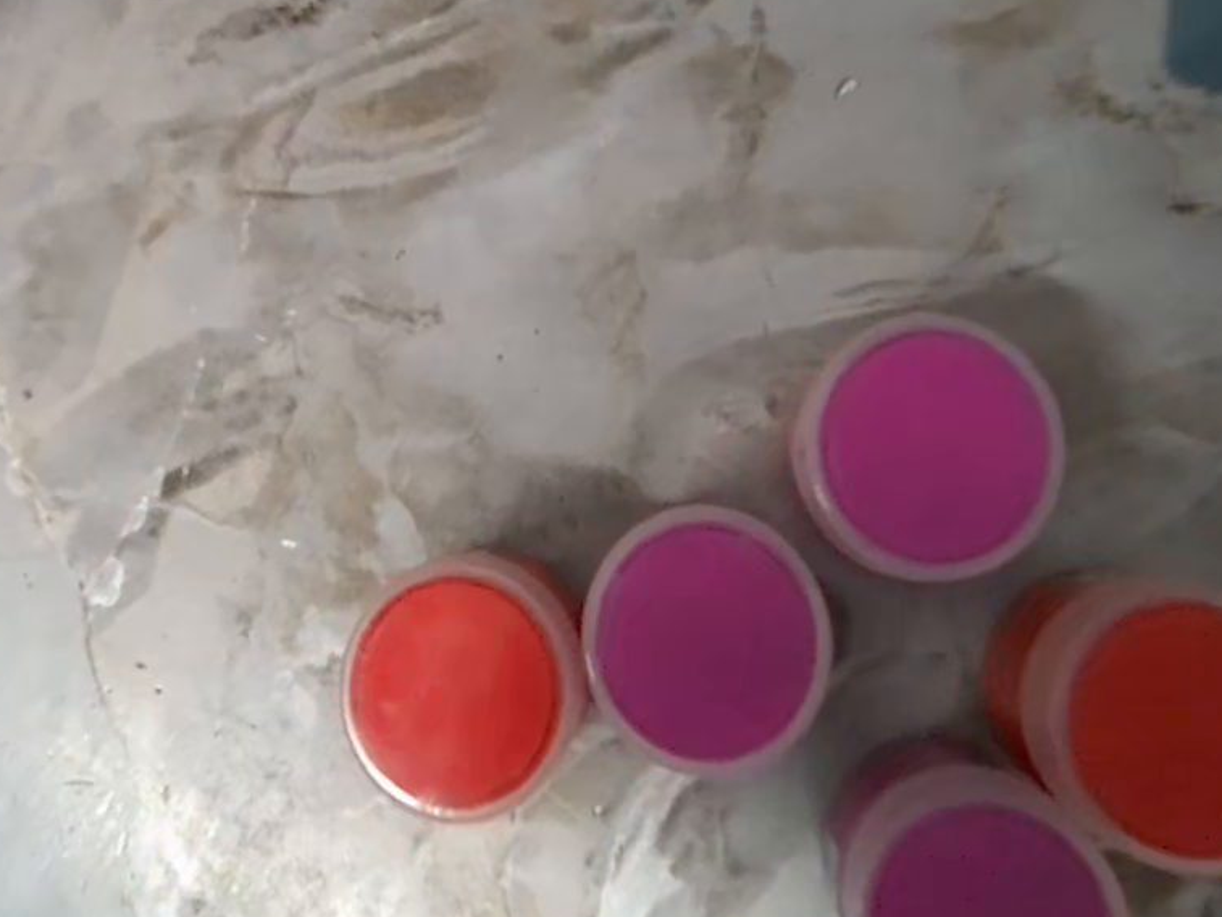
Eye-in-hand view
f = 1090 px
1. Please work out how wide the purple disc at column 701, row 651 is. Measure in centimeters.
3.0 centimeters
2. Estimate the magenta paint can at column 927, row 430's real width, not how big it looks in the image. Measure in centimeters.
3.4 centimeters
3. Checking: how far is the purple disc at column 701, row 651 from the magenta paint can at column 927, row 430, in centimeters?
4.1 centimeters
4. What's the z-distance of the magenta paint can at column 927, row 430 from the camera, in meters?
0.145 meters
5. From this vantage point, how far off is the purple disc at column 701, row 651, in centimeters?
14.6 centimeters
